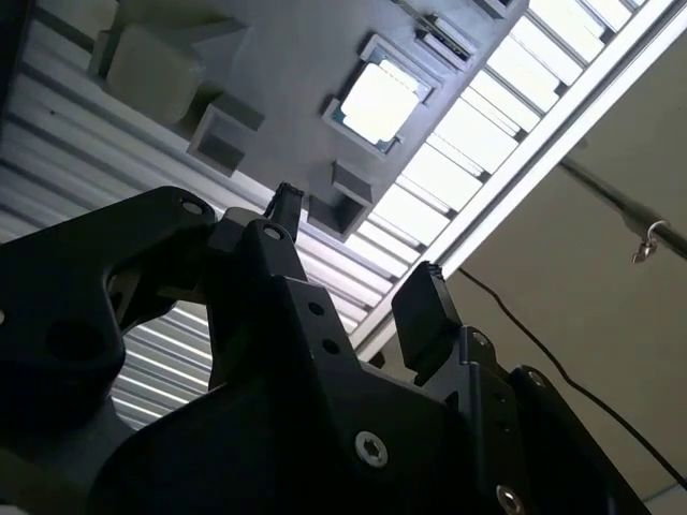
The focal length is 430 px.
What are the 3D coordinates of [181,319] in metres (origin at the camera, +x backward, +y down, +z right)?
(-0.409, 0.060, -0.155)

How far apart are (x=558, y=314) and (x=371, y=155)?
1.36m

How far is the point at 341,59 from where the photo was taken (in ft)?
0.93

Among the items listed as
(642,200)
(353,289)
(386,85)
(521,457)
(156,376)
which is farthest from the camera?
(642,200)

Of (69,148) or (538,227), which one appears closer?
(69,148)

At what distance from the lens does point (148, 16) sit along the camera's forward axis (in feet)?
0.89

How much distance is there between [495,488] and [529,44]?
0.996 feet

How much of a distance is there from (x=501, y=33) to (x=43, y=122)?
32.9cm

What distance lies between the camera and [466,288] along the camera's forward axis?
1400 millimetres

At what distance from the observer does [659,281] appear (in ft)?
4.48

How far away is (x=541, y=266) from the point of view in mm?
1337

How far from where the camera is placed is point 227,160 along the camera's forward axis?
0.29 m

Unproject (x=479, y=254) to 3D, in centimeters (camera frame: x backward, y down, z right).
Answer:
(-131.4, -0.6, 42.3)

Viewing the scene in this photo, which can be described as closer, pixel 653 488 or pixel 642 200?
pixel 642 200

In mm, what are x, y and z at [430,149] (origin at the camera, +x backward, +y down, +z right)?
(-324, -82, 67)

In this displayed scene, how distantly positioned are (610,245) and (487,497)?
1.47 meters

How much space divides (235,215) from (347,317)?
0.30 m

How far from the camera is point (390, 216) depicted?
353 millimetres

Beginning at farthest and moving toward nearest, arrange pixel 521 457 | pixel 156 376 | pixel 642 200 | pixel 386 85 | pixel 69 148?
pixel 642 200 > pixel 156 376 > pixel 69 148 > pixel 386 85 > pixel 521 457

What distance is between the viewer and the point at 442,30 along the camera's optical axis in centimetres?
25.4

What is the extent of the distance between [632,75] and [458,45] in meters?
0.14

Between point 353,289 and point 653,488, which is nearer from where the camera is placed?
point 353,289

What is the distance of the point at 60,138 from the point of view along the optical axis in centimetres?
31.5
